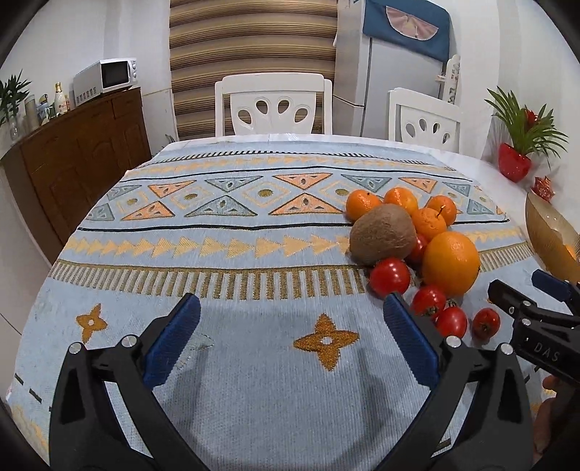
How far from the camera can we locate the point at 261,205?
260mm

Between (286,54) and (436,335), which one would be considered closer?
(436,335)

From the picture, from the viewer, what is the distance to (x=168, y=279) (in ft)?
0.562

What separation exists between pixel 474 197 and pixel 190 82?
1.870 meters

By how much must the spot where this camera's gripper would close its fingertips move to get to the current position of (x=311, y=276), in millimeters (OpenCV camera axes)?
(18, 2, 52)

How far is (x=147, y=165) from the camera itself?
360 millimetres

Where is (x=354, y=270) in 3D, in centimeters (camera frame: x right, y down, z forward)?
(5.6, 3.3, 18.8)

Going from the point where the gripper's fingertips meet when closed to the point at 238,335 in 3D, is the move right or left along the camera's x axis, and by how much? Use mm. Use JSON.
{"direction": "left", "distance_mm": 35}

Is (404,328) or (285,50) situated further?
(285,50)

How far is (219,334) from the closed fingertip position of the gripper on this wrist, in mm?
62

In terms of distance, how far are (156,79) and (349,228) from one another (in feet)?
6.387

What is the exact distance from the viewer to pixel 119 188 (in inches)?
11.38

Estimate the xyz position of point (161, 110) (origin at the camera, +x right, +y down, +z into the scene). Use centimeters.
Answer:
(-105.6, -100.6, 142.7)

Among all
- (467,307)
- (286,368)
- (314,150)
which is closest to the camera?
(286,368)

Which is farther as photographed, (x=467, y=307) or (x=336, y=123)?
(x=336, y=123)

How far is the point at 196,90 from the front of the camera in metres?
1.386

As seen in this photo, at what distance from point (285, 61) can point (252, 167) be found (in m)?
1.527

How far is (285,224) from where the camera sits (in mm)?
235

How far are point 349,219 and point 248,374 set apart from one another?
187 millimetres

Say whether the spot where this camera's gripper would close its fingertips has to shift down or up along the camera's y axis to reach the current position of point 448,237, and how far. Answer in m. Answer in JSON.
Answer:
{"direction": "up", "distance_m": 0.031}

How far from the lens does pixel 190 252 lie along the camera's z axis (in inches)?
7.80

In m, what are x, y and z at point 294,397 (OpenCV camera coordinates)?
(0.003, 0.100, 0.109)

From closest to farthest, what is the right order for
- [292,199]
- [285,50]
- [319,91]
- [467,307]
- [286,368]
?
[286,368] < [467,307] < [292,199] < [319,91] < [285,50]

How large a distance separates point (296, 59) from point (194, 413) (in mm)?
1849

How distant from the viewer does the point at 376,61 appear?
0.821m

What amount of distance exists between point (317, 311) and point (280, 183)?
188 millimetres

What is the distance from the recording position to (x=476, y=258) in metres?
0.137
